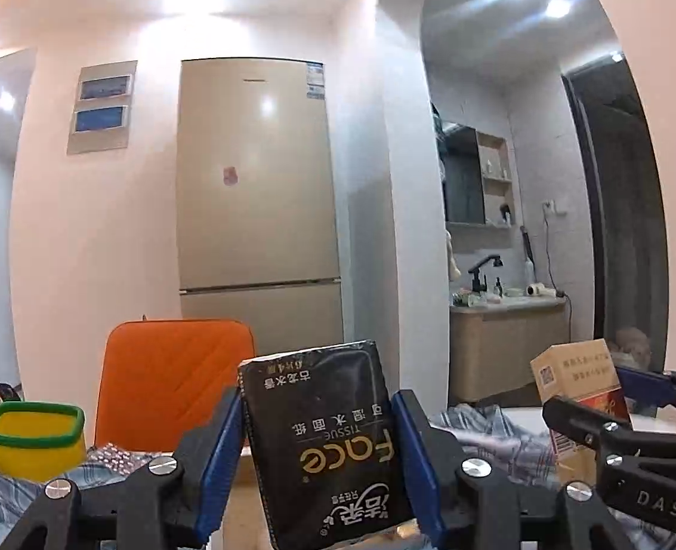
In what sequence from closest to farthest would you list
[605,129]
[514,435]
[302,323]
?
1. [514,435]
2. [302,323]
3. [605,129]

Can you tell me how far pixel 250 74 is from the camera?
3.683 ft

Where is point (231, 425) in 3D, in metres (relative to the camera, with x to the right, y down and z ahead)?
(-0.030, 0.042, 0.094)

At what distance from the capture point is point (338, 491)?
9.3 centimetres

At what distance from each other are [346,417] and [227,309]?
1041 millimetres

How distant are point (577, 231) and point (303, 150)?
5.235 feet

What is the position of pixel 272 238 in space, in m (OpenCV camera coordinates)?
(-0.205, -0.116, 1.139)

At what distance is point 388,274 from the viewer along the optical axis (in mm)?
1445

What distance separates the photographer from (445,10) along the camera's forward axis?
1.526m

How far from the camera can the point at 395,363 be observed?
1405 millimetres

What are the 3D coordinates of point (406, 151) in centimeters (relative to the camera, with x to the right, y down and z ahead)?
(27.5, -49.6, 139.9)

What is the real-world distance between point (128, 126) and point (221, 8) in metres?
0.829

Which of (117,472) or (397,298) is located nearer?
(117,472)

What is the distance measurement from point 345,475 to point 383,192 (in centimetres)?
141.9

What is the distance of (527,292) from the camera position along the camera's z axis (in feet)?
6.283

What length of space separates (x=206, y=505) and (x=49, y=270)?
177.1cm

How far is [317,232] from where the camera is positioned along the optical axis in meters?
1.191

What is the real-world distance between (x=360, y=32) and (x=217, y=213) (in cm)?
115.9

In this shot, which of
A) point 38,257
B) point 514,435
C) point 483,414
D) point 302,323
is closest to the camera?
point 514,435

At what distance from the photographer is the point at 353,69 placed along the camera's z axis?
62.41 inches

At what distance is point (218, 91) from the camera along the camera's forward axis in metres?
1.084

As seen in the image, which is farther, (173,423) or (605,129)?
(605,129)

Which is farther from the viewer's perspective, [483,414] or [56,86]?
[56,86]
